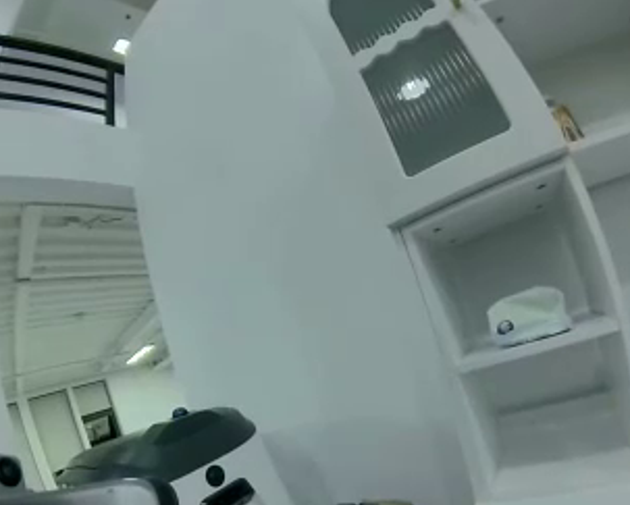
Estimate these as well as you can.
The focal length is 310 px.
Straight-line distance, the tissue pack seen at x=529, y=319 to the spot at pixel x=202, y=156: 52.8 in.
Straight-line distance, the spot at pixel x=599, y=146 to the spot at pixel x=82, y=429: 301.1 in.
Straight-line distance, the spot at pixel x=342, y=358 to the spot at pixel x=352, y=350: 1.8 in.
